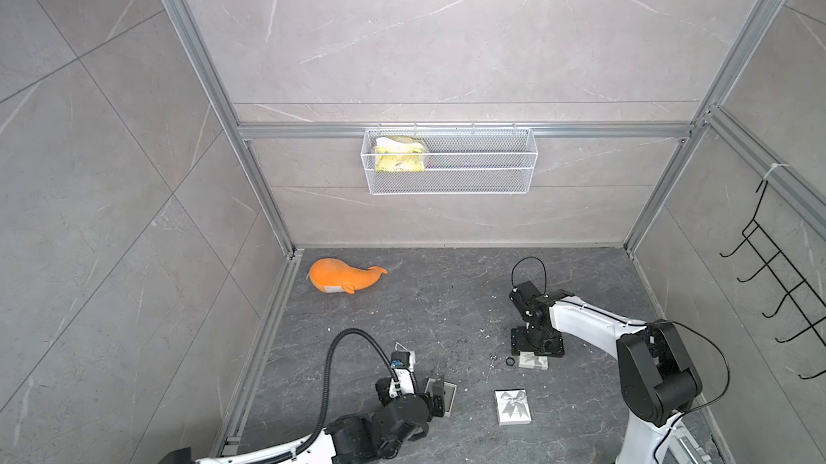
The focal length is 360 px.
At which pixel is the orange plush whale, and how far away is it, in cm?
(333, 276), 105.6 cm
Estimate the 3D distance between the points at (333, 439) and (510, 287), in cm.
71.6
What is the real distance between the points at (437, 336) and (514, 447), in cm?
34.2
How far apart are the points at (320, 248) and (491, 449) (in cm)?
83.3
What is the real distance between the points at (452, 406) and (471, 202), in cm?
61.3
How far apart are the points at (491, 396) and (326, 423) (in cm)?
45.5
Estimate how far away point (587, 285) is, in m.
1.133
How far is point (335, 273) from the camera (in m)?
1.058
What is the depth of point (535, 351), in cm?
85.1
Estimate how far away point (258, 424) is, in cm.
86.1
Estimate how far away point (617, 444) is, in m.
0.826
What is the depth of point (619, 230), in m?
1.231
